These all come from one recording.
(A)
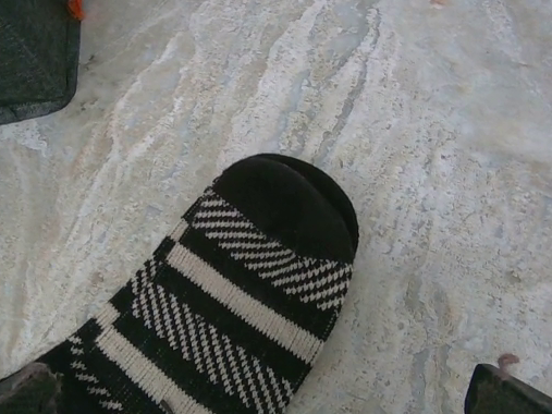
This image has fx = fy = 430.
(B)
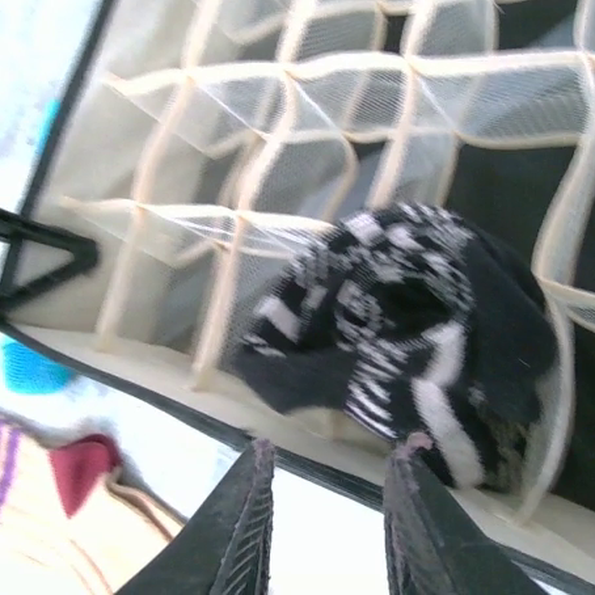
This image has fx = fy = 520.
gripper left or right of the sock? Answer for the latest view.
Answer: left
